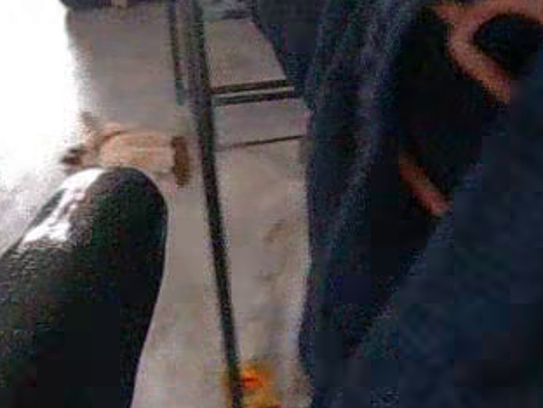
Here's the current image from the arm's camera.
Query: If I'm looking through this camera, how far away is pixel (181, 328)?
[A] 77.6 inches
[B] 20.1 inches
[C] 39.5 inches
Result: C
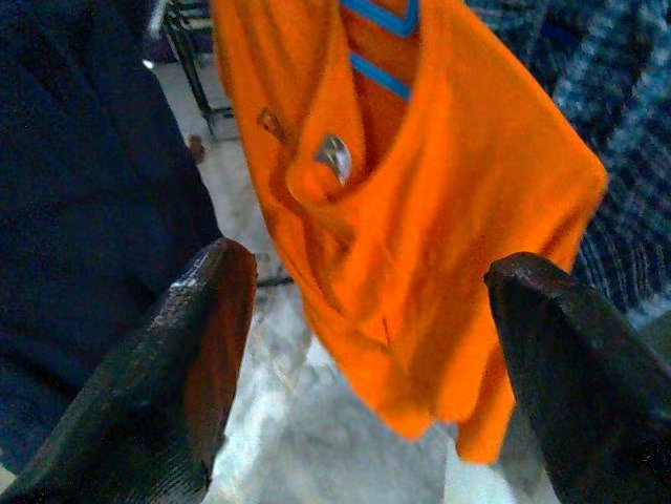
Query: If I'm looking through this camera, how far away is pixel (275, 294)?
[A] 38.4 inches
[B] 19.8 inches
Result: A
